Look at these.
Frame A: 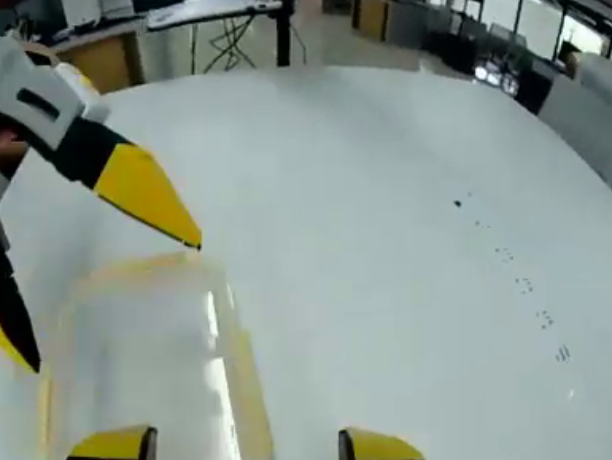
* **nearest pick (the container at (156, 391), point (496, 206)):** the container at (156, 391)
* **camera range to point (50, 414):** 6.4 inches
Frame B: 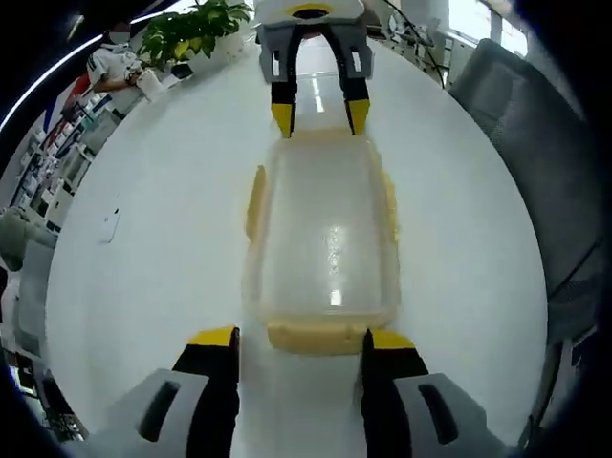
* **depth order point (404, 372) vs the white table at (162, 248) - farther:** the white table at (162, 248)
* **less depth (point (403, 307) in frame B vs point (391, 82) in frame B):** point (403, 307) in frame B
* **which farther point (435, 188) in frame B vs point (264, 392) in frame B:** point (435, 188) in frame B
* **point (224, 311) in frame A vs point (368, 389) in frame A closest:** point (368, 389) in frame A
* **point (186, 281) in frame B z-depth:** 6.2 inches
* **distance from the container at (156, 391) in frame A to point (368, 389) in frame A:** 5.9 inches
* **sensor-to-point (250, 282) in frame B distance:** 5.8 inches
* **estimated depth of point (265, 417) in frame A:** 7.6 inches
